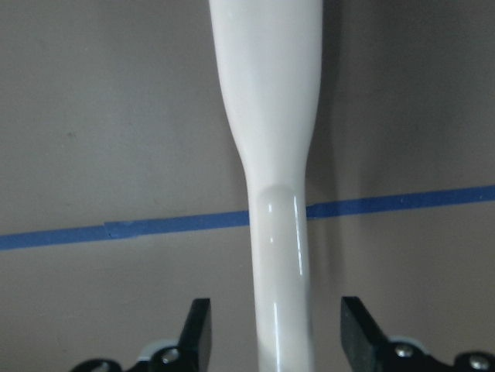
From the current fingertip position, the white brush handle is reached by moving 0.6 centimeters to the left, 11.2 centimeters up and 2.8 centimeters back.
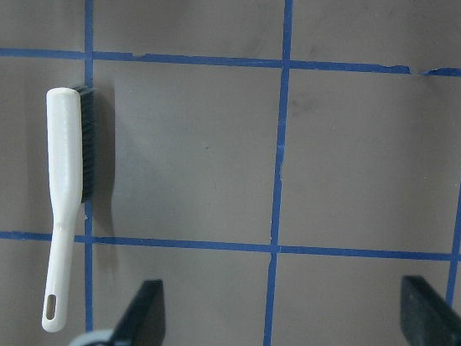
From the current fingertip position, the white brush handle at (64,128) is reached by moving 22.4 centimeters to the left, 5.2 centimeters up and 28.3 centimeters forward.
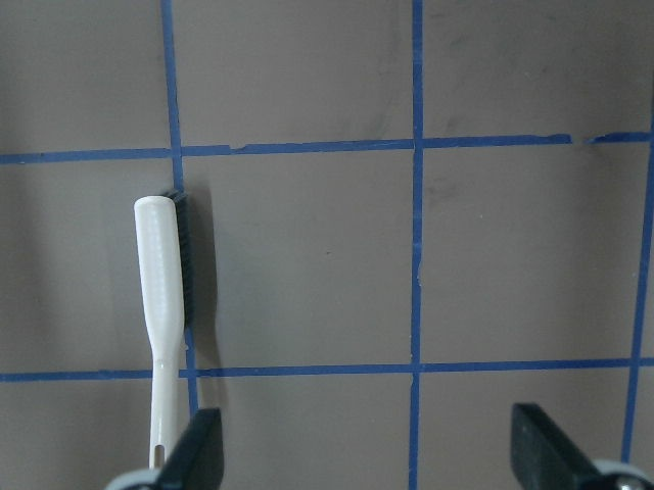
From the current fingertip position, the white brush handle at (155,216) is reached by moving 17.1 centimeters to the left, 5.8 centimeters up and 27.9 centimeters forward.
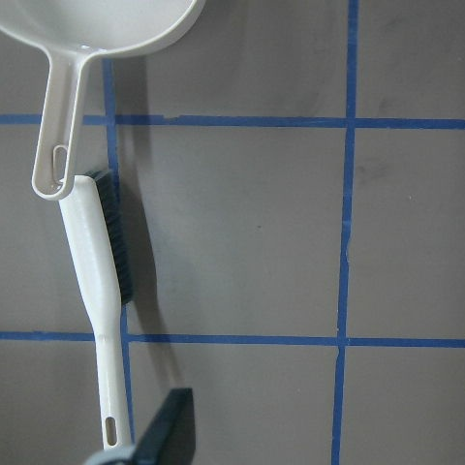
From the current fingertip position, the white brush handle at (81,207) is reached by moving 21.2 centimeters to the left, 5.7 centimeters up and 26.4 centimeters forward.
